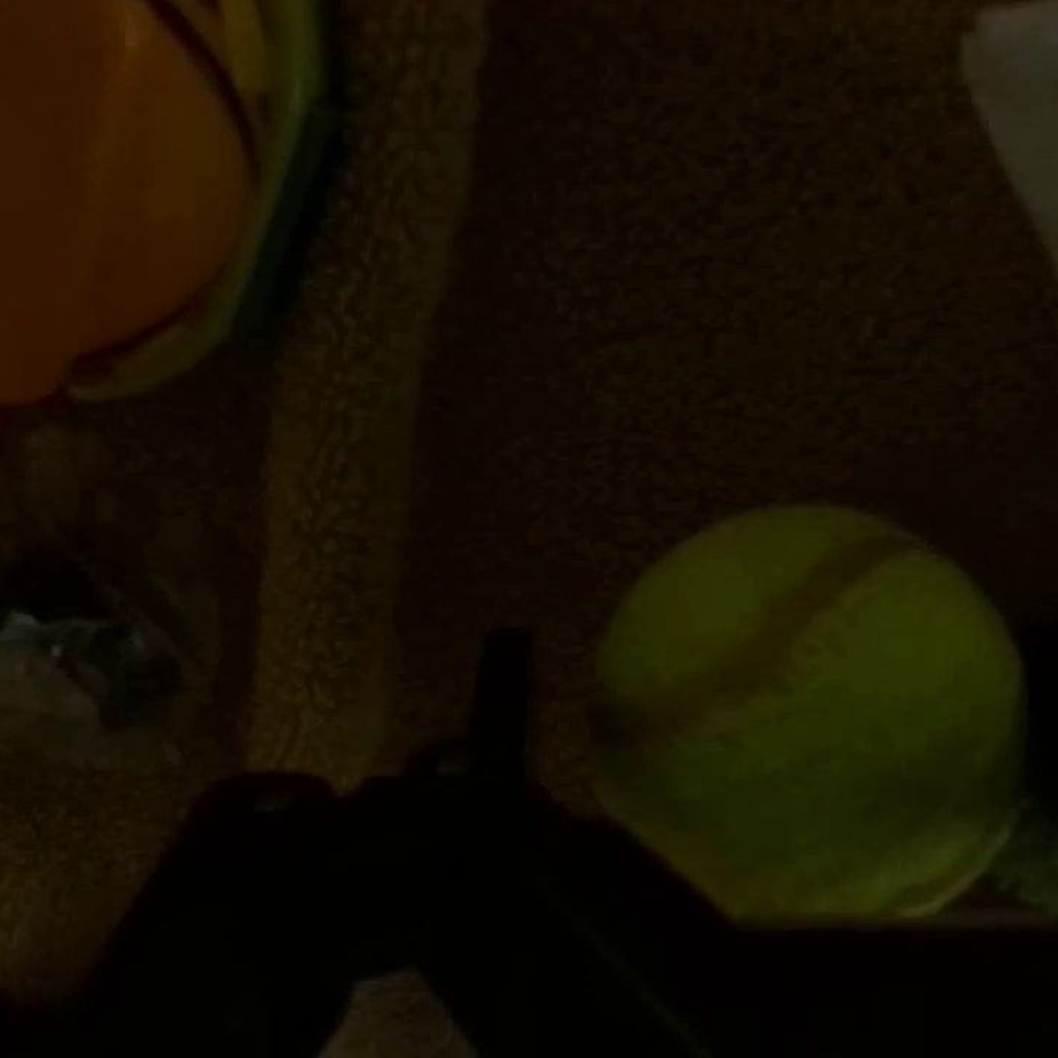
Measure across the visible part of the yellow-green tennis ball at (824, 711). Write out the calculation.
Physical size ~ 5.6 cm
Opposite edges: (592, 711), (1023, 711)
Size in pixels = 1023 - 592 = 431 px
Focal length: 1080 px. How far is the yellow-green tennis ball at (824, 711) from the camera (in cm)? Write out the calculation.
Distance from the camera = focal length * physical size / size in pixels = 1080 * 5.6 / 431 = 14.0 cm
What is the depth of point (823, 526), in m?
0.147
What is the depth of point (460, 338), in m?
0.167
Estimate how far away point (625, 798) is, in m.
0.146
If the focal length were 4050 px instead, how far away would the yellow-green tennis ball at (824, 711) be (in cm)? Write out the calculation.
Distance from the camera = focal length * physical size / size in pixels = 4050 * 5.6 / 431 = 52.6 cm
